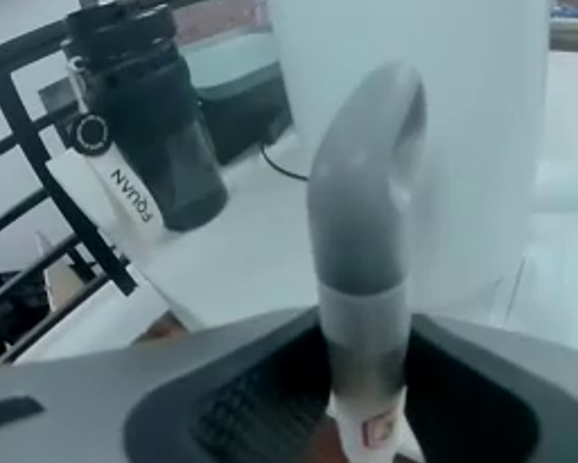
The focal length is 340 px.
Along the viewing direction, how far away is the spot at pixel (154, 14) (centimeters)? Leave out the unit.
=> 20.8
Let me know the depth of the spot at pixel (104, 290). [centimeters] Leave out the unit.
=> 127.6
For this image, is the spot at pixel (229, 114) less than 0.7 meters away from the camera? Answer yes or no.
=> yes
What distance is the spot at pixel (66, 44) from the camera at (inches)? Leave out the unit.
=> 8.1
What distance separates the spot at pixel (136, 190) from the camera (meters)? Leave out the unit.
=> 0.260
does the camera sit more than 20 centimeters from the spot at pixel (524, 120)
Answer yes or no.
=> no
